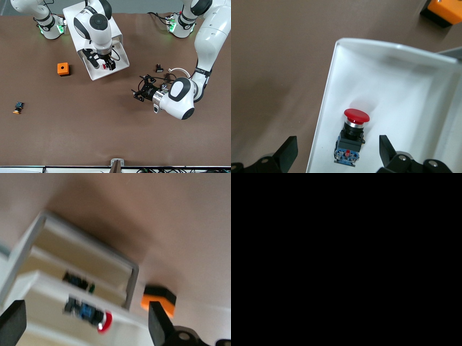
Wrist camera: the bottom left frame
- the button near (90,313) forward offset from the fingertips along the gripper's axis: 16.4 cm
